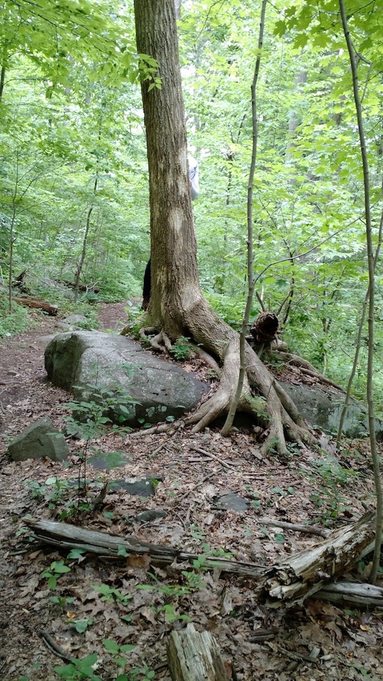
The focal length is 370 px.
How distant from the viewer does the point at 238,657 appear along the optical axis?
1.96 meters

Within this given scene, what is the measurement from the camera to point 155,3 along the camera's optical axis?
17.7 ft

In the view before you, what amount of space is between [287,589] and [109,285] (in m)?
15.2

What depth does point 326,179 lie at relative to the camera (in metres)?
10.1

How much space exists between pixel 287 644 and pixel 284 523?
103cm

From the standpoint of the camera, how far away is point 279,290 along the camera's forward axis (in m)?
7.24

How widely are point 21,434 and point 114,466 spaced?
1.82 metres

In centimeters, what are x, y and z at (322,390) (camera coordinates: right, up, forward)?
(201, -77, 573)

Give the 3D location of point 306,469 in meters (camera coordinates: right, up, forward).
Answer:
(1.23, -1.39, 4.03)

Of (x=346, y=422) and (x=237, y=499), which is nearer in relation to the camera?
(x=237, y=499)

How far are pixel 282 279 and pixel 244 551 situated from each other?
4.21 metres

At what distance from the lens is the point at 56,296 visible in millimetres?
13211

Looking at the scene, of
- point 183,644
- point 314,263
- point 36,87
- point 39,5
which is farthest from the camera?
point 36,87

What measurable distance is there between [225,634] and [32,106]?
10.9 metres

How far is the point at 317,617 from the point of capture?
7.33 ft

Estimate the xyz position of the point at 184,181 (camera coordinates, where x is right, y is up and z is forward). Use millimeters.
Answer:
(-105, 2453, 5766)

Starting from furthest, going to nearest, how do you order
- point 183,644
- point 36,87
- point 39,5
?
point 36,87
point 39,5
point 183,644

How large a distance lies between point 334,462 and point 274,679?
268cm

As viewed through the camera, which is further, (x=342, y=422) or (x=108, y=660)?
(x=342, y=422)

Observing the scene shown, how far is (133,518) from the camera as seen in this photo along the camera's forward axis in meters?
2.95

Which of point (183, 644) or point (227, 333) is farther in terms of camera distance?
point (227, 333)

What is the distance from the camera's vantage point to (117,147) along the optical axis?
10359 millimetres

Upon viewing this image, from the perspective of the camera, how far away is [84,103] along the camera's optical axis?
8.27m
